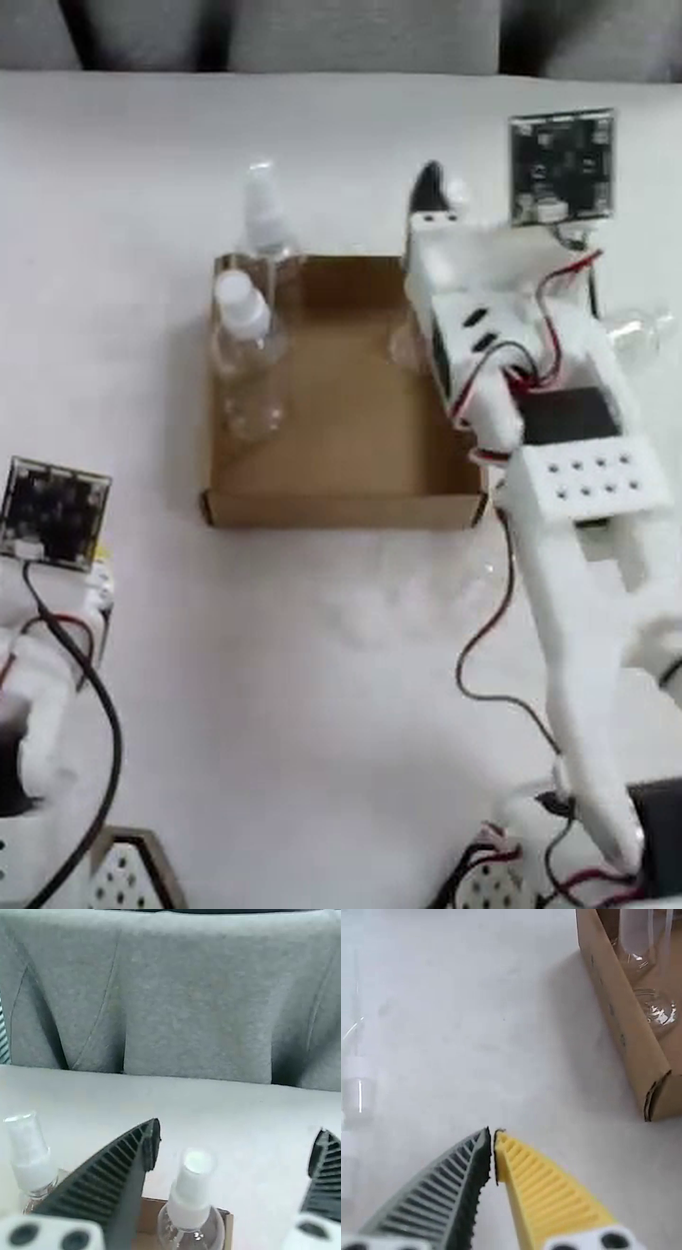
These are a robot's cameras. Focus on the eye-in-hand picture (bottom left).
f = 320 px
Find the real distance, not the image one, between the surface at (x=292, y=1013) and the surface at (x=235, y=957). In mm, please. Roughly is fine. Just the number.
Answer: 109
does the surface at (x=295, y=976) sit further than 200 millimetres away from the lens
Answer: yes
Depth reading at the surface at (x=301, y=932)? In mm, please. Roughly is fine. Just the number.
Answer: 336
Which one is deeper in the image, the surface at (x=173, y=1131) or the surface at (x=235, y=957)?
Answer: surface at (x=173, y=1131)
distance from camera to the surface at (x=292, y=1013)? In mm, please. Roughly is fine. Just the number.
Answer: 404
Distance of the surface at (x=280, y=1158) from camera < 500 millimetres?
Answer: yes
